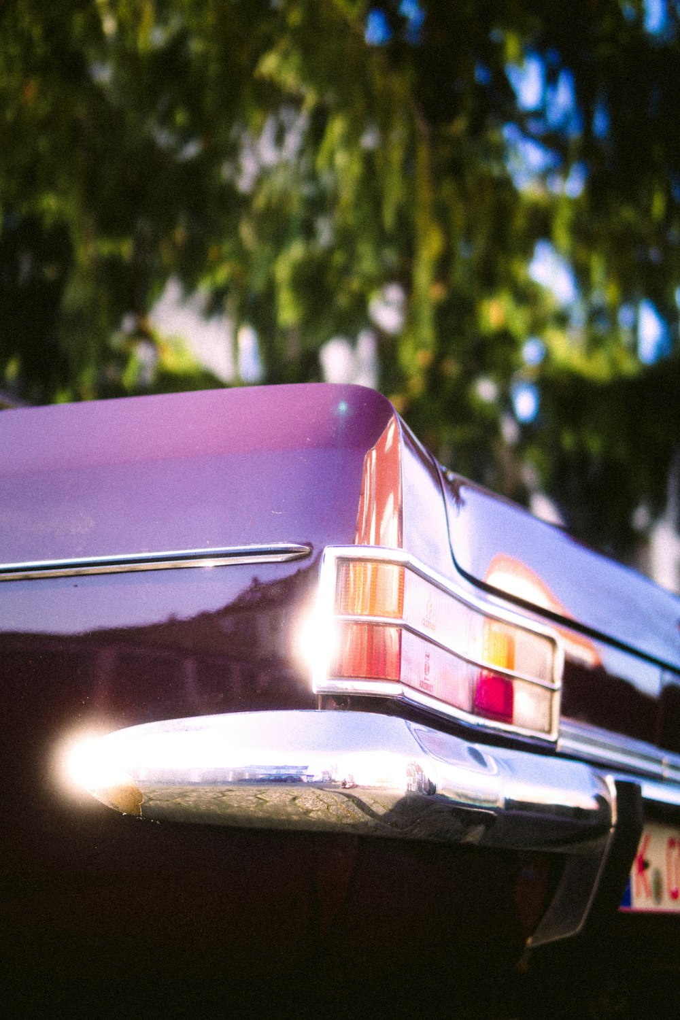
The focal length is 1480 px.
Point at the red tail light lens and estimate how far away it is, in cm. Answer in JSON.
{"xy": [437, 646], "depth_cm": 184.6}
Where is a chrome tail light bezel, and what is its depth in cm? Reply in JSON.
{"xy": [430, 638], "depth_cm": 183.1}
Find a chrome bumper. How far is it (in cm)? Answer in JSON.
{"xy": [361, 789], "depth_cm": 161.5}
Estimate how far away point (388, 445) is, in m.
1.835
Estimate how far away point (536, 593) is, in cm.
208.0
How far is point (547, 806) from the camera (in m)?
1.846
